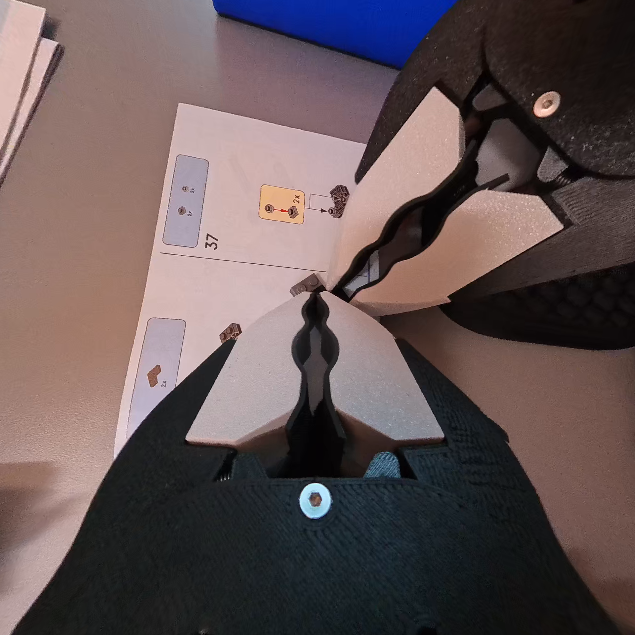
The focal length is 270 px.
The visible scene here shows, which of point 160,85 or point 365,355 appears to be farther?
point 160,85

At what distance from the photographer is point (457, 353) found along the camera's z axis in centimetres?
16.6

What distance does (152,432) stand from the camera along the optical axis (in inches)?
2.57

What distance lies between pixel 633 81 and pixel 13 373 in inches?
9.11

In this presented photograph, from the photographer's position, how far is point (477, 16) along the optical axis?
8.1 centimetres

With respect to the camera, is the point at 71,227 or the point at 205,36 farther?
the point at 205,36

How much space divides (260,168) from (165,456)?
0.159 m

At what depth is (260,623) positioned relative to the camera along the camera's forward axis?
0.121ft

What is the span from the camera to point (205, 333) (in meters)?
0.136

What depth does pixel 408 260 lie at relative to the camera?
11.2 centimetres

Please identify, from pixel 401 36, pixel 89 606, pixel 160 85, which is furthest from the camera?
pixel 401 36

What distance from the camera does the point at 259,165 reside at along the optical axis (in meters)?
0.162

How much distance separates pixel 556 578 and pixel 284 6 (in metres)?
0.278

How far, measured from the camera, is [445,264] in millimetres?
105

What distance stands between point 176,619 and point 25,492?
4.92 inches

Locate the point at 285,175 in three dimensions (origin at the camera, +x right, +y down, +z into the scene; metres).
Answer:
(-0.020, -0.088, 0.165)

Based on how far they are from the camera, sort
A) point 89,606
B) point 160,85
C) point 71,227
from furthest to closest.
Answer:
point 160,85 > point 71,227 > point 89,606

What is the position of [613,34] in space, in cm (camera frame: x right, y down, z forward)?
(7.4, -7.1, 6.6)

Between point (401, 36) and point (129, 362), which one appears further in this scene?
point (401, 36)

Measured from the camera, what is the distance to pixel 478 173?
10.9 cm

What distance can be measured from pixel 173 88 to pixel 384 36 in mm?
145

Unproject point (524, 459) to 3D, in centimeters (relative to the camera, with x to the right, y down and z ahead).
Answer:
(12.5, 8.6, 16.1)

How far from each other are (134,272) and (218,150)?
3.43 inches
